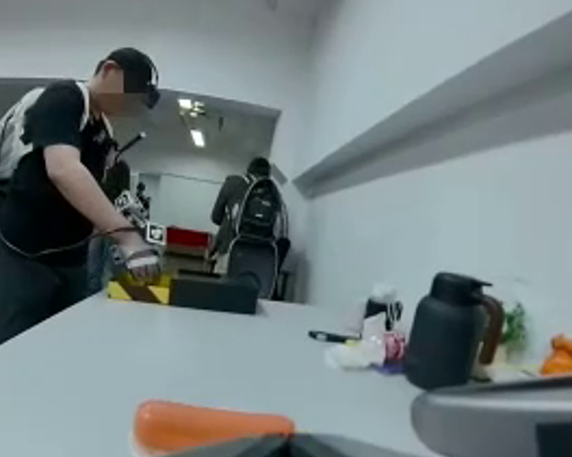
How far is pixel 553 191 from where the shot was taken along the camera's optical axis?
648 mm

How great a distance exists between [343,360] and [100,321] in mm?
503

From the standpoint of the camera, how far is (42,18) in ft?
8.06

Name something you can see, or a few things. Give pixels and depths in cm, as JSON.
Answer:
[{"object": "sausage", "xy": [211, 423], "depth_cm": 26.7}]

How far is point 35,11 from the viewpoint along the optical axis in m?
2.44

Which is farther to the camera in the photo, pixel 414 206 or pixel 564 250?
pixel 414 206

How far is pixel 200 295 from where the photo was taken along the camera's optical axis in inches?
33.10

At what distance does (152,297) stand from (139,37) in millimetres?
2857

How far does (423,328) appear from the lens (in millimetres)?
536

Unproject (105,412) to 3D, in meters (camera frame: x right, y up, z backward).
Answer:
(-0.213, -0.211, -0.313)

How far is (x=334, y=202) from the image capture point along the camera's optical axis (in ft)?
6.95

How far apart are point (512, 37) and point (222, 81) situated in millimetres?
2619

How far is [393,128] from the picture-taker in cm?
127.9

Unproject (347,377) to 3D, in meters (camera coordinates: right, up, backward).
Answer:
(0.114, -0.268, -0.545)

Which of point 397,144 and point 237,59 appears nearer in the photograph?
point 397,144

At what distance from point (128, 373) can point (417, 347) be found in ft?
1.59

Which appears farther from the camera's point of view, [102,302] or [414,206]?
[414,206]

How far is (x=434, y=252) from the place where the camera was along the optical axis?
1.06 metres
